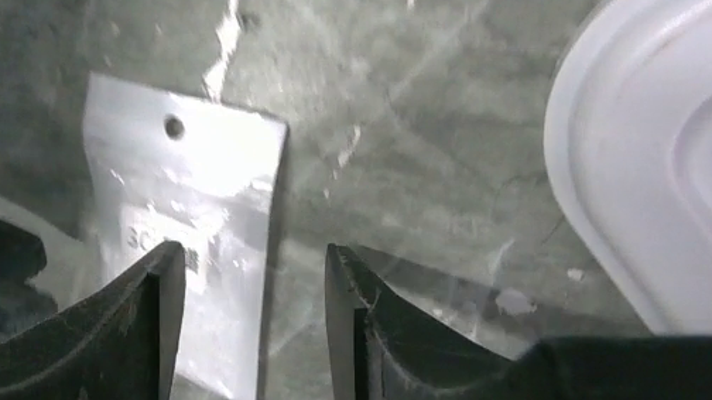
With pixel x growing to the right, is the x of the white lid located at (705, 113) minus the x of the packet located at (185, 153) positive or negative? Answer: positive
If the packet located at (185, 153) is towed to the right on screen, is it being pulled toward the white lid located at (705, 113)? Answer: yes
